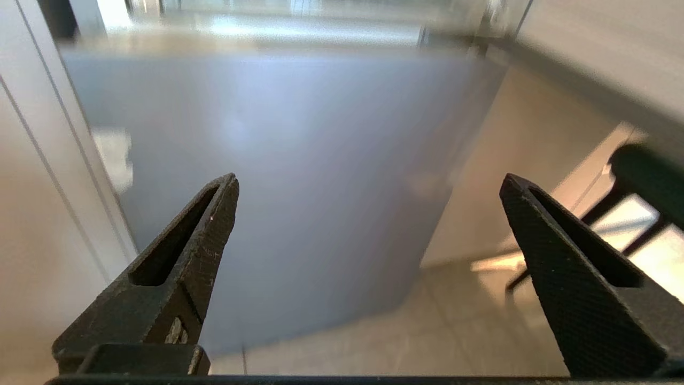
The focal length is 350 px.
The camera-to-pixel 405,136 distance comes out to 59.0 cm.
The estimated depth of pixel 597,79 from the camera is 37.4 cm.
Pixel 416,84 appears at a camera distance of 52.8 cm.
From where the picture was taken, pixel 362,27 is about 51.3 cm away.
